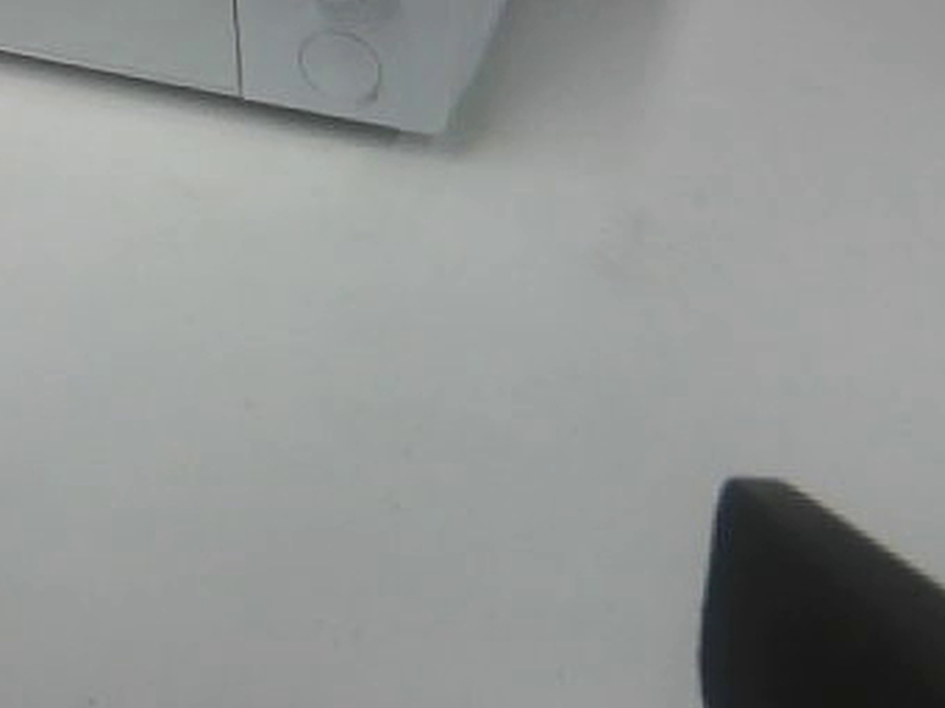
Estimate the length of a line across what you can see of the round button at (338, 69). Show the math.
Physical size ≈ 3.3 cm
Opposite edges: (304, 69), (379, 69)
Size in the image = 379 - 304 = 75 px
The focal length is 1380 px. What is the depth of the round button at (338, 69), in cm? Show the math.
Depth = focal length * physical size / size in the image = 1380 * 3.3 / 75 = 60.7 cm
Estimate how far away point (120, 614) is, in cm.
43.7
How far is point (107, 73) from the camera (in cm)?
63.7
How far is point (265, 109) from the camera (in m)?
0.621
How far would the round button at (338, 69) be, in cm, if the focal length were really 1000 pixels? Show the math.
Depth = focal length * physical size / size in the image = 1000 * 3.3 / 75 = 44.0 cm
